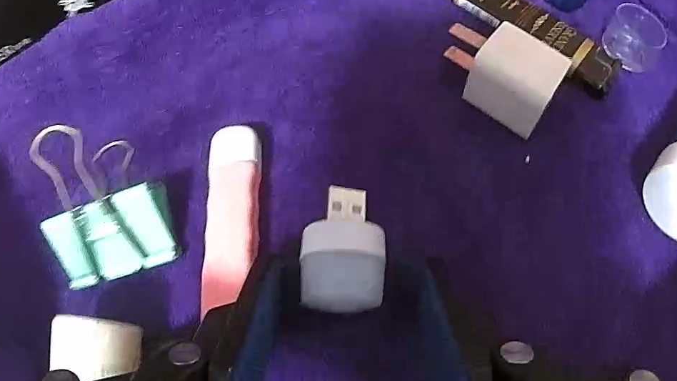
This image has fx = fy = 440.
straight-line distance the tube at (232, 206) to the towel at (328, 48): 7 cm
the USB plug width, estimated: 2 cm
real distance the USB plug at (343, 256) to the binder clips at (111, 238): 7 cm
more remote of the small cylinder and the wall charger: the wall charger
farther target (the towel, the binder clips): the towel
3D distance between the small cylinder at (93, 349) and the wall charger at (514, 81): 15 cm
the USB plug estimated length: 4 cm
